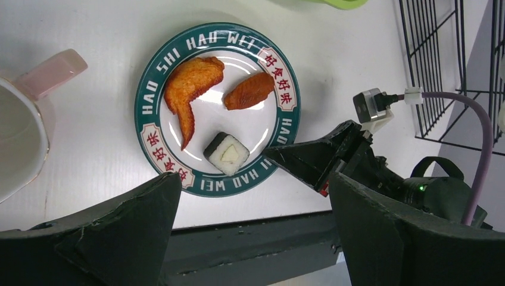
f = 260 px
Is the mug near x=23, y=135 sitting left or right of the fingertips?
A) right
B) left
Answer: B
What's the along-axis gap between the gripper tips and the mug near x=23, y=135?
A) 0.036m
B) 0.066m
Answer: B
